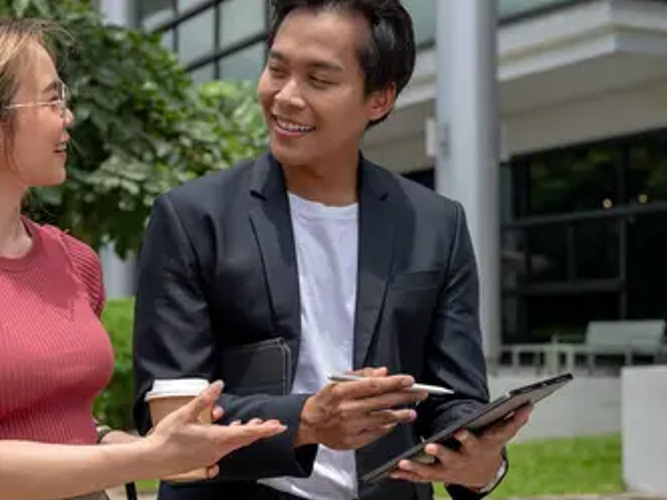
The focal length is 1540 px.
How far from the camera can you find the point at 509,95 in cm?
2151

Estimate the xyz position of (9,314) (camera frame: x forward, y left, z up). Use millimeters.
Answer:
(2434, 517, -103)

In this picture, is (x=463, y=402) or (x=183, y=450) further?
(x=463, y=402)

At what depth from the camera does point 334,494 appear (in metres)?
2.75

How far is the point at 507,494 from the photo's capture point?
14.6 meters

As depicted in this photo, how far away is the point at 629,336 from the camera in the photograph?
68.2 feet

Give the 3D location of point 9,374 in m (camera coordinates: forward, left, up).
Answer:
(2.39, 0.51, -0.19)

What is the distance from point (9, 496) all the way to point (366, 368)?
0.64 meters

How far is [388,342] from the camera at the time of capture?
2.76 meters

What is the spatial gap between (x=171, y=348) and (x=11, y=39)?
1.95 ft

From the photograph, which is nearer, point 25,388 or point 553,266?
point 25,388

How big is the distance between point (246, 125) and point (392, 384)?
782cm

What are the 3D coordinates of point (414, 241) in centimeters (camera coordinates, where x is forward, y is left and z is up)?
(288, -15, 2)

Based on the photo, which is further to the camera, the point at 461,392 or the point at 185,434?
the point at 461,392

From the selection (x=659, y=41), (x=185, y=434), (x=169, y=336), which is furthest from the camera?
(x=659, y=41)

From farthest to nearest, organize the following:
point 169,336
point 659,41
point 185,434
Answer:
1. point 659,41
2. point 169,336
3. point 185,434

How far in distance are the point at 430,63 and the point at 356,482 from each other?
63.4ft

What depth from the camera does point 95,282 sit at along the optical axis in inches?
110

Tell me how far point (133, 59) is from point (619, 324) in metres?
12.8

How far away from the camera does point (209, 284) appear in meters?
2.75

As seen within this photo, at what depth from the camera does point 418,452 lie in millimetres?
2596

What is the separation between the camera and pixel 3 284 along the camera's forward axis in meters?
2.47

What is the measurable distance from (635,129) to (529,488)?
25.1ft
